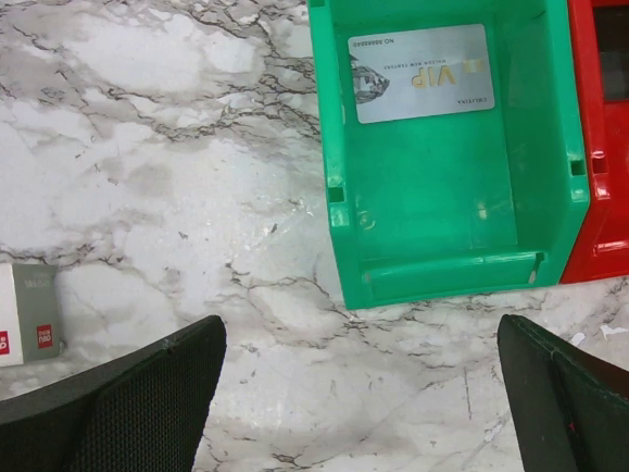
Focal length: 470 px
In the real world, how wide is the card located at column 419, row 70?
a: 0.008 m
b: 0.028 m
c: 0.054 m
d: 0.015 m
c
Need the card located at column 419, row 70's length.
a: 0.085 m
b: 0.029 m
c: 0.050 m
a
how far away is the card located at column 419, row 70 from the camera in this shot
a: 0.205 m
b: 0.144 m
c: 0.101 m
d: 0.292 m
d
